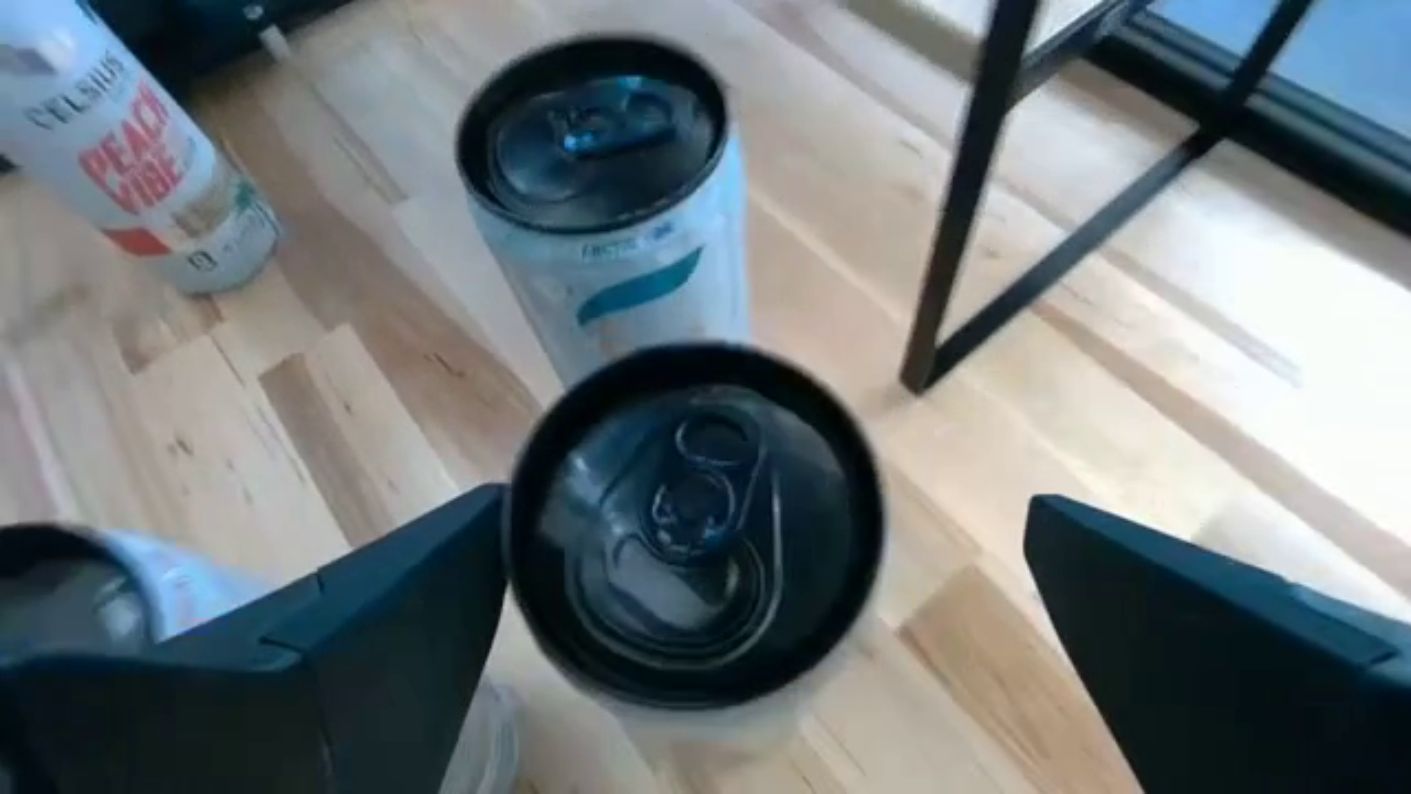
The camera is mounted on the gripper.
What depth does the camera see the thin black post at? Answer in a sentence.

From the viewpoint of this photo, the thin black post is 7.2in away.

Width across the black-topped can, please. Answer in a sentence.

A grasp on the black-topped can requires a jaw opening of about 2.0in.

